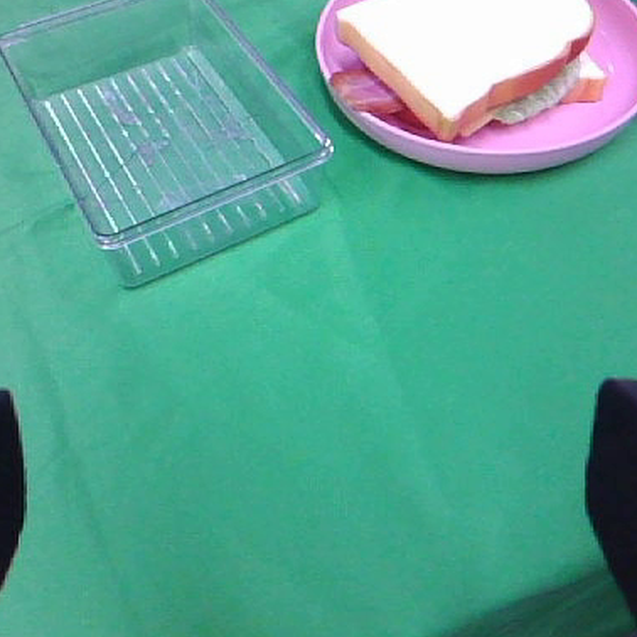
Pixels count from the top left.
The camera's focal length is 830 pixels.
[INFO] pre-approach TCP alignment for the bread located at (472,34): 10.7 cm to the right, then 0.2 cm up
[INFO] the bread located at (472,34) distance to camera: 50.0 cm
